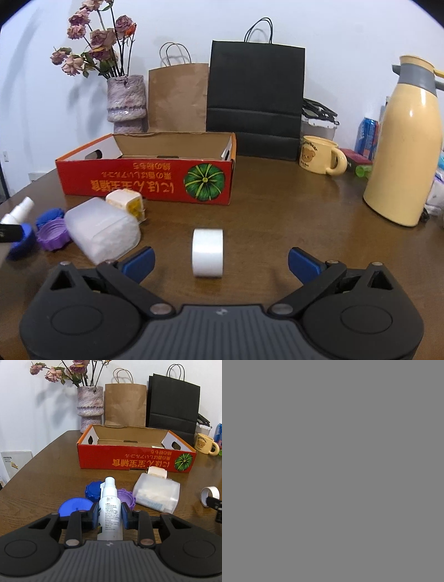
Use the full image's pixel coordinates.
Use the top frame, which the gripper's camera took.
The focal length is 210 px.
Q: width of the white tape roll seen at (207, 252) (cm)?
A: 2.6 cm
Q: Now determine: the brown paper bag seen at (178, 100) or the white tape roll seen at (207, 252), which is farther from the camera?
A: The brown paper bag
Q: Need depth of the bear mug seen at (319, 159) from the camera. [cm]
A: 44.8 cm
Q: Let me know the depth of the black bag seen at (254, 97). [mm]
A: 484 mm
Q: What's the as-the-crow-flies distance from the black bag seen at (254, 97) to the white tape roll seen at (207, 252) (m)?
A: 0.454 m
